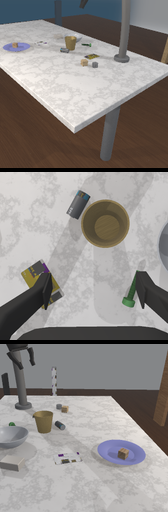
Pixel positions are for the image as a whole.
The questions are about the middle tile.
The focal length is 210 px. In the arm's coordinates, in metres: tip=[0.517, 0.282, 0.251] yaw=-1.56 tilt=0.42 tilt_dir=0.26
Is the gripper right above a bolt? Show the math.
Bolt: pixel (130, 295)
Going straight down, the gripper lands at: (107, 258)
Gap right in the image ≈ 0.042 m
Gap up in the image ≈ -0.066 m
Image right, in the arm's axes = (cos(yaw), sin(yaw)) = (cos(-1.56), sin(-1.56)) = (0.011, -1.000)
Image up, in the arm's axes = (-sin(yaw), cos(yaw)) = (1.000, 0.011)
Move = gap right × image right + gap up × image up = 0.042 × (0.011, -1.000) + (-0.066) × (1.000, 0.011) = (-0.066, -0.043) m
Goal = tip + move = (0.517, 0.282) + (-0.066, -0.043) = (0.451, 0.239) m
Distance to move = √((-0.066)² + (-0.043)²) = 0.079 m
Lined up (within 0.02 m)? 0.079 ≥ 0.02, so no
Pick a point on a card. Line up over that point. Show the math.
Card: pixel (34, 274)
Going straight down, the gripper lands at: (107, 258)
Gap right in the image ≈ -0.147 m
Gap up in the image ≈ -0.032 m
Image right, in the arm's axes = (cos(yaw), sin(yaw)) = (cos(-1.56), sin(-1.56)) = (0.011, -1.000)
Image up, in the arm's axes = (-sin(yaw), cos(yaw)) = (1.000, 0.011)
Move = gap right × image right + gap up × image up = -0.147 × (0.011, -1.000) + (-0.032) × (1.000, 0.011) = (-0.034, 0.147) m
Goal = tip + move = (0.517, 0.282) + (-0.034, 0.147) = (0.483, 0.429) m
Distance to move = √((-0.034)² + 0.147²) = 0.151 m
Already lined up (within 0.02 m)? 0.151 ≥ 0.02, so no
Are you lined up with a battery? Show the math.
Battery: pixel (78, 204)
Going straight down, the gripper lands at: (107, 258)
Gap right in the image ≈ -0.051 m
Gap up in the image ≈ 0.101 m
Image right, in the arm's axes = (cos(yaw), sin(yaw)) = (cos(-1.56), sin(-1.56)) = (0.011, -1.000)
Image up, in the arm's axes = (-sin(yaw), cos(yaw)) = (1.000, 0.011)
Move = gap right × image right + gap up × image up = -0.051 × (0.011, -1.000) + 0.101 × (1.000, 0.011) = (0.100, 0.052) m
Goal = tip + move = (0.517, 0.282) + (0.100, 0.052) = (0.617, 0.334) m
Distance to move = √(0.100² + 0.052²) = 0.113 m
Lined up (within 0.02 m)? 0.113 ≥ 0.02, so no
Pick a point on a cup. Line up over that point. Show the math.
Cup: pixel (105, 223)
Going straight down, the gripper lands at: (107, 258)
Gap right in the image ≈ -0.002 m
Gap up in the image ≈ 0.066 m
Image right, in the arm's axes = (cos(yaw), sin(yaw)) = (cos(-1.56), sin(-1.56)) = (0.011, -1.000)
Image up, in the arm's axes = (-sin(yaw), cos(yaw)) = (1.000, 0.011)
Move = gap right × image right + gap up × image up = -0.002 × (0.011, -1.000) + 0.066 × (1.000, 0.011) = (0.066, 0.003) m
Goal = tip + move = (0.517, 0.282) + (0.066, 0.003) = (0.583, 0.285) m
Distance to move = √(0.066² + 0.003²) = 0.066 m
Already lined up (within 0.02 m)? 0.066 ≥ 0.02, so no
